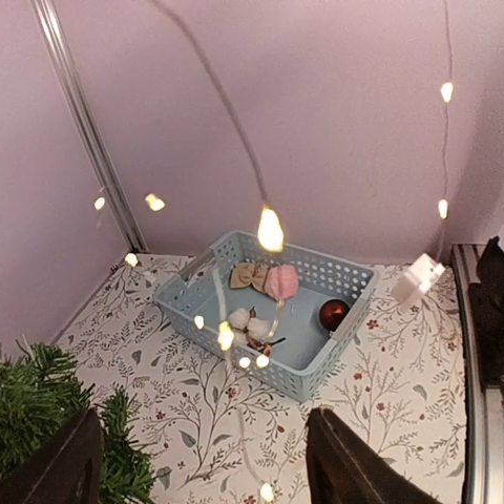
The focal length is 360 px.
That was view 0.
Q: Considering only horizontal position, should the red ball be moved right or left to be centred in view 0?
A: left
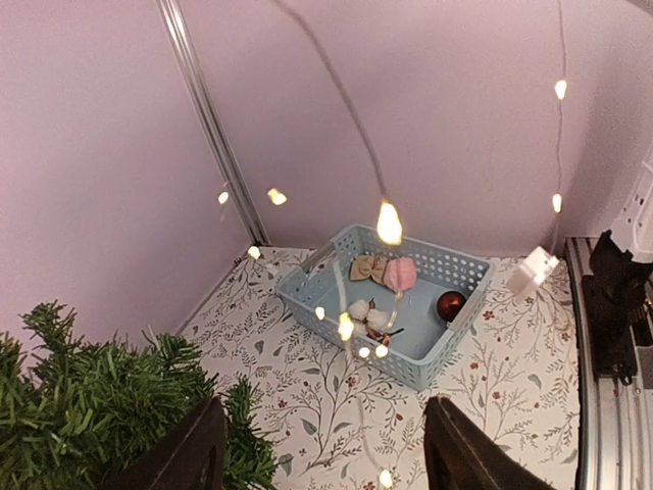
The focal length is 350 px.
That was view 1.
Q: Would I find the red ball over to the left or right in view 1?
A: right
